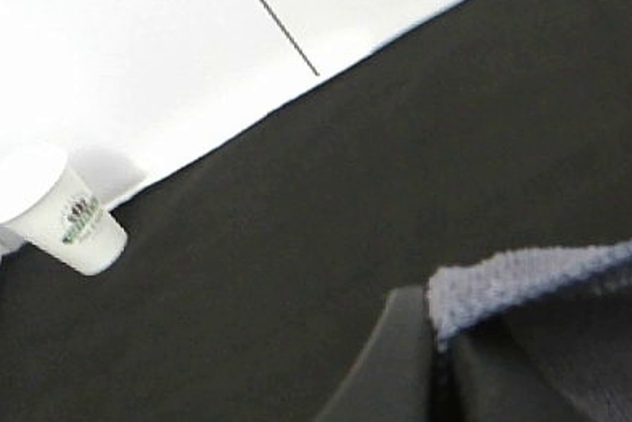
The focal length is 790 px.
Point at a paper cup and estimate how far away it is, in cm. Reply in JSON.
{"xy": [58, 211], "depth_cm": 75.3}
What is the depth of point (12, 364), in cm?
78.1
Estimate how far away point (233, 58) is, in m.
0.82
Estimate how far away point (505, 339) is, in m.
0.10
